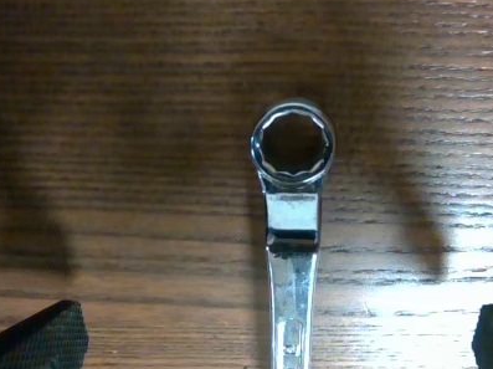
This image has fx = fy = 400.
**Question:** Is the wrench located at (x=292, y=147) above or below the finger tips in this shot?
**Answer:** Above.

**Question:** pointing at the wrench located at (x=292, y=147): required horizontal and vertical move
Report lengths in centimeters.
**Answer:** 0 centimetres right; 4 centimetres up.

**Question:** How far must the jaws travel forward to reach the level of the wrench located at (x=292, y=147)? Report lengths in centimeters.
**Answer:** 2 centimetres.

